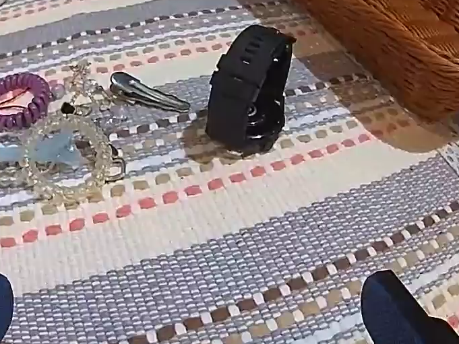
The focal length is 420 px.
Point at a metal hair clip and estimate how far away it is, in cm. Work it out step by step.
Location: (149, 93)
Edges: (110, 79), (179, 112)
Apparent size = sqrt((179 - 110)^2 + (112 - 79)^2) = 76 px
Actual size ≈ 5.0 cm
Depth = focal length * actual size / apparent size = 420 * 5.0 / 76 = 27.6 cm
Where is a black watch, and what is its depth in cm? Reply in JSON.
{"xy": [251, 90], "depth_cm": 20.4}
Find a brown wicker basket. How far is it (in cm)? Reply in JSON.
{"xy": [395, 3], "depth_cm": 33.9}
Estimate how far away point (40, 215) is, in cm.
20.8
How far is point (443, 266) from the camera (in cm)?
18.5
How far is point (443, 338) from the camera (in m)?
0.070
